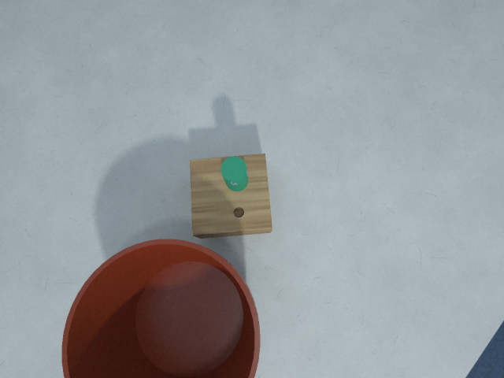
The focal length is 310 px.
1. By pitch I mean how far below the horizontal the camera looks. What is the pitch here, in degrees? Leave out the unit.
77
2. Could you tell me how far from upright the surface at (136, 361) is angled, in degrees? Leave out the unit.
14
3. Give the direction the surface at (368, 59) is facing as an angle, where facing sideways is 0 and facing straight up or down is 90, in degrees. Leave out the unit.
90
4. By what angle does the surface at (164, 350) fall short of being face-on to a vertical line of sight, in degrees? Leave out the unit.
0
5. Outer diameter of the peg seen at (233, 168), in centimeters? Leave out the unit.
2
